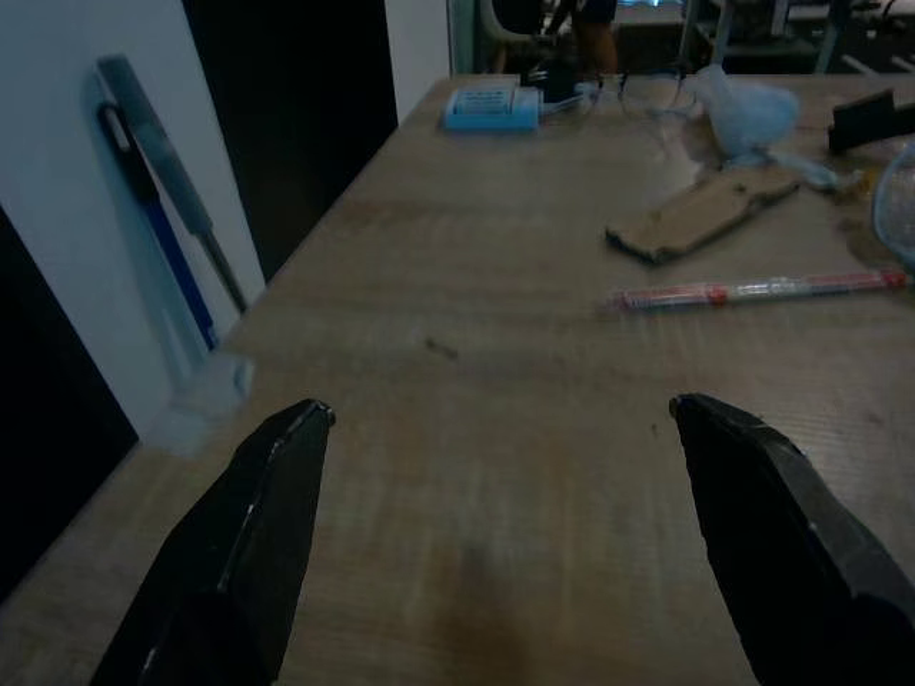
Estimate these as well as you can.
Edge to edge, how wide is the pale blue crumpled wad, in cm? Roughly is fine.

6 centimetres

Can you tell me which is farther away, the small blue pack or the red-and-white stick?

the small blue pack

Work out whether the brown cardboard strip or the pale blue crumpled wad is the more distant one.

the pale blue crumpled wad

